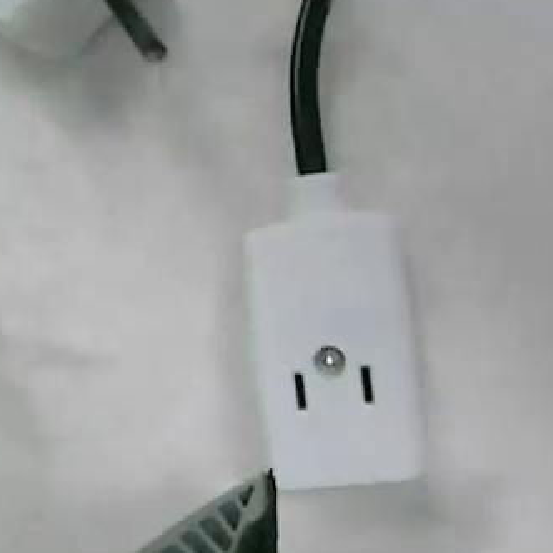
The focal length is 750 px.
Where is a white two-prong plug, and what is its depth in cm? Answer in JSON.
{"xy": [327, 282], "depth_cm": 14.5}
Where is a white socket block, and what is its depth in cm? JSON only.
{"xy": [42, 4], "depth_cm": 12.7}
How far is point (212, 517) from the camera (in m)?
0.111
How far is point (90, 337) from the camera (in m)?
0.159
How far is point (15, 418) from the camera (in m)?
0.166
